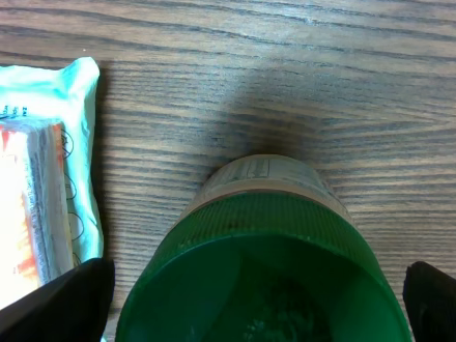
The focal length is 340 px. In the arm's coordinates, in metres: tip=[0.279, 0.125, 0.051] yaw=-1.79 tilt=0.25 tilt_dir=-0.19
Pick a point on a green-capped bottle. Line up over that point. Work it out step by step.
Green-capped bottle: at (263, 269)
Spot straight below the gripper: (259, 277)
Error right in the picture ≈ 0.001 m
Error up in the picture ≈ 0.014 m
Picture right, in the arm's axes = (cos(yaw), sin(yaw)) = (cos(-1.79), sin(-1.79)) = (-0.217, -0.976)
Picture up, in the arm's axes = (-sin(yaw), cos(yaw)) = (0.976, -0.217)
Move = error right × picture right + error up × picture up = 0.001 × (-0.217, -0.976) + 0.014 × (0.976, -0.217) = (0.013, -0.004) m
Target = tip + move = (0.279, 0.125) + (0.013, -0.004) = (0.292, 0.121) m
Distance to move = √(0.013² + (-0.004)²) = 0.014 m
Lined up already (within 0.02 m)? 0.014 < 0.02, so yes
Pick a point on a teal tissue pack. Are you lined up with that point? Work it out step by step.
Teal tissue pack: at (4, 176)
Spot straight below the gripper: (259, 277)
Error right in the picture ≈ -0.080 m
Error up in the picture ≈ 0.025 m
Picture right, in the arm's axes = (cos(yaw), sin(yaw)) = (cos(-1.79), sin(-1.79)) = (-0.217, -0.976)
Picture up, in the arm's axes = (-sin(yaw), cos(yaw)) = (0.976, -0.217)
Move = error right × picture right + error up × picture up = -0.080 × (-0.217, -0.976) + 0.025 × (0.976, -0.217) = (0.042, 0.073) m
Target = tip + move = (0.279, 0.125) + (0.042, 0.073) = (0.321, 0.198) m
Distance to move = √(0.042² + 0.073²) = 0.084 m
Lined up (within 0.02 m)? 0.084 ≥ 0.02, so no
